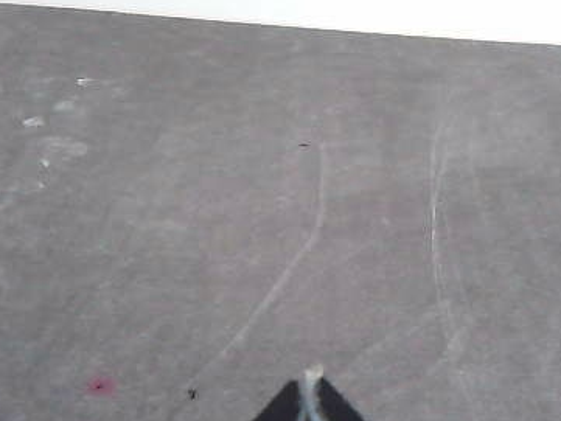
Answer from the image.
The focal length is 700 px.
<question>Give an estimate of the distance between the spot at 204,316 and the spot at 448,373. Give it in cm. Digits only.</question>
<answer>11.4</answer>
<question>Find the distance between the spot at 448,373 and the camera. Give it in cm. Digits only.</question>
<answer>30.1</answer>
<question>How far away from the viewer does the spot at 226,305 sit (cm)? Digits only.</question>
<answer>33.1</answer>
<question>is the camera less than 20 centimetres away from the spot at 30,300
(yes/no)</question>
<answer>no</answer>
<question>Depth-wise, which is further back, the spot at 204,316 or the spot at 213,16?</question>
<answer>spot at 213,16</answer>
